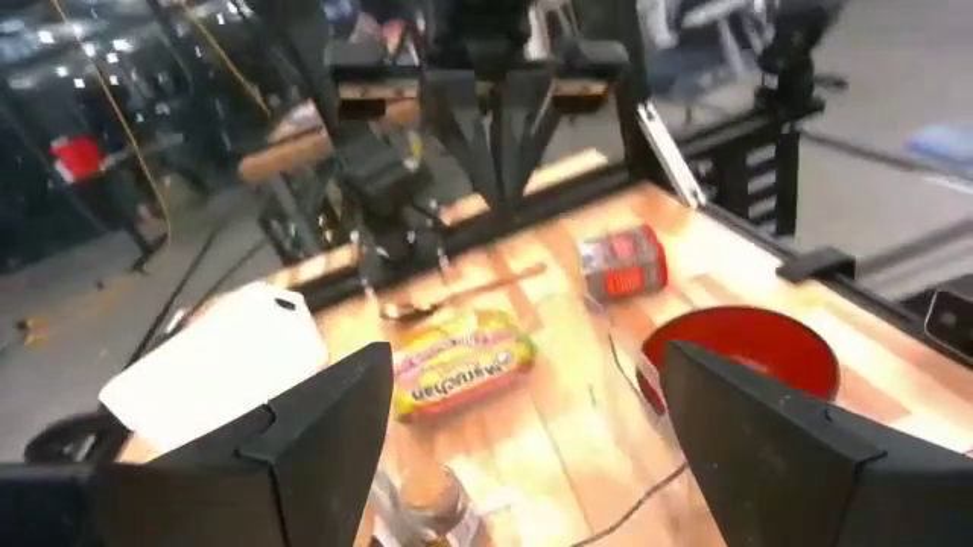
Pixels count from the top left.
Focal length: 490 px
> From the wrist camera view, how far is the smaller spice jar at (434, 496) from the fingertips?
23.2 cm, roughly.
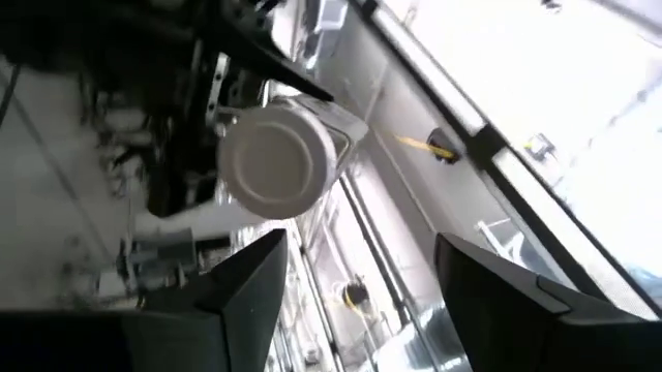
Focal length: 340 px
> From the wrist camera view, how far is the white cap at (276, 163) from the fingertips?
4.5 cm, roughly.
